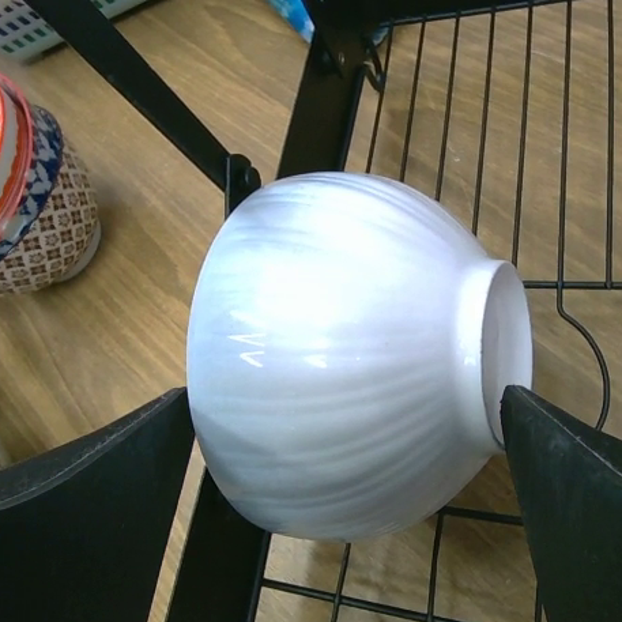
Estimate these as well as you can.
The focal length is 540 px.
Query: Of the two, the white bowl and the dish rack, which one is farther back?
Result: The dish rack.
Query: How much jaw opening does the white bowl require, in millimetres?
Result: 97mm.
